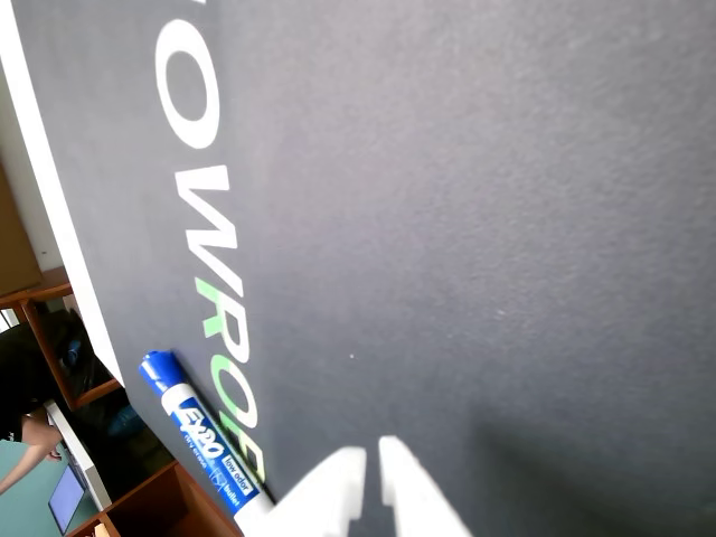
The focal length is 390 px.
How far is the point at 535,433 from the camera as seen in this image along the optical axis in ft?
0.278

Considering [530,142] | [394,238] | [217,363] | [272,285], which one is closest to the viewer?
[530,142]

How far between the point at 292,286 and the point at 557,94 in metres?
0.090

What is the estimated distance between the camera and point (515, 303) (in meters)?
0.078

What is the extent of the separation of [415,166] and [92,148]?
0.204 metres

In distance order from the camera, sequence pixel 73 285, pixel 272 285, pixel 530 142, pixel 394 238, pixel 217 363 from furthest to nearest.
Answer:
pixel 73 285
pixel 217 363
pixel 272 285
pixel 394 238
pixel 530 142

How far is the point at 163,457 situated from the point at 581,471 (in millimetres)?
2405

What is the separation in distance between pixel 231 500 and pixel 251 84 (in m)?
0.188

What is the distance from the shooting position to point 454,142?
75 millimetres

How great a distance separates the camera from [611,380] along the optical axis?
0.071 meters

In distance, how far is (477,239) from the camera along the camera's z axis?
0.258ft

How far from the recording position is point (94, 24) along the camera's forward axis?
16.0cm

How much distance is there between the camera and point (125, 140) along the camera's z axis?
17.7 cm

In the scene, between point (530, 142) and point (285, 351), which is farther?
point (285, 351)

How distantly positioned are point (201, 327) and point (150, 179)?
72mm

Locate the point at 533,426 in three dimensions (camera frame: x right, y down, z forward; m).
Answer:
(0.038, 0.033, 0.085)

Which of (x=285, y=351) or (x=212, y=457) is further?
(x=212, y=457)

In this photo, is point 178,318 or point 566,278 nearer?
point 566,278

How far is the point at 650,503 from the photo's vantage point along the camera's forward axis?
73mm

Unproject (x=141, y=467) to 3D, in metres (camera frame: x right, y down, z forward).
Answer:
(-1.099, 0.990, 1.993)

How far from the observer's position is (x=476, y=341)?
0.286ft

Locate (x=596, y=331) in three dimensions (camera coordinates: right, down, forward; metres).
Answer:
(0.043, 0.010, 0.070)

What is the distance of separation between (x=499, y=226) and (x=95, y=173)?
23.0 cm
